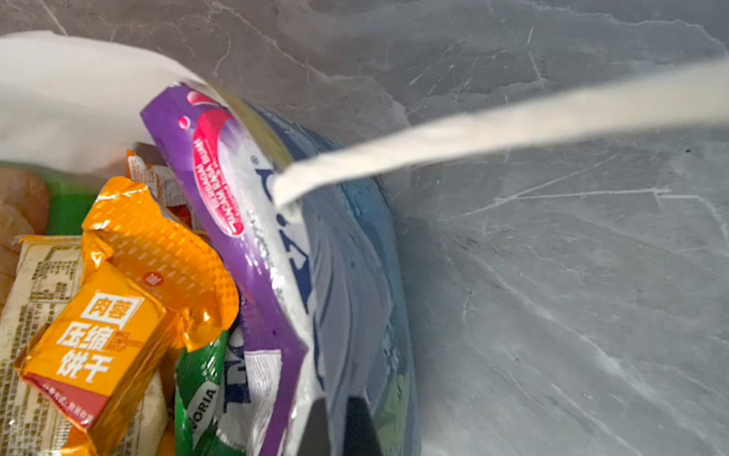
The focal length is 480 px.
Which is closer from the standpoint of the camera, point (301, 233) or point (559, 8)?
point (301, 233)

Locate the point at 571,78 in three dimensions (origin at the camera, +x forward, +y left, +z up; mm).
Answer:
(319, -139, 96)

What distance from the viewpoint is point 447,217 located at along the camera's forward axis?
33.2cm

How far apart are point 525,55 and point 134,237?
0.278 m

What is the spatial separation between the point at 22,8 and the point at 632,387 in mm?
674

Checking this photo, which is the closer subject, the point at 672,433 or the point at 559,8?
the point at 672,433

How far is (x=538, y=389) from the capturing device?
303 millimetres

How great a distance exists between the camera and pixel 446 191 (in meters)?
0.334

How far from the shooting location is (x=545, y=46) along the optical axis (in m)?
0.327

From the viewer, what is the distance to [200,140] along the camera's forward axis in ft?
0.400

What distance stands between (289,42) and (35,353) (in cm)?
30.2

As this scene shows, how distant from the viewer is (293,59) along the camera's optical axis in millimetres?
387

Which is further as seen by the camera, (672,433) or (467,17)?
(467,17)

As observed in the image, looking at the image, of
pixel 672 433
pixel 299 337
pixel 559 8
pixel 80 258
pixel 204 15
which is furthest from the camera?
pixel 204 15

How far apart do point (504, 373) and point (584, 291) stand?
0.218ft

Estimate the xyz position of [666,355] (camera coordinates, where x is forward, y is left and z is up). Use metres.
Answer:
(0.286, -0.166, -0.063)

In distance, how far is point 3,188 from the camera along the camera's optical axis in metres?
0.201

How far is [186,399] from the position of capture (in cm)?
17.8

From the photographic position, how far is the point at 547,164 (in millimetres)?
317

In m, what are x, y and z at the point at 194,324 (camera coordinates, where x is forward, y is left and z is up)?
(0.178, 0.062, -0.032)

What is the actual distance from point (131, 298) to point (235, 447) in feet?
0.213

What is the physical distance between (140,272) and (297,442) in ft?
0.312

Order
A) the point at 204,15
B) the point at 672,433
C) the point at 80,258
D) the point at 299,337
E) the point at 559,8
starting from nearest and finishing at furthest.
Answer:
the point at 299,337, the point at 80,258, the point at 672,433, the point at 559,8, the point at 204,15
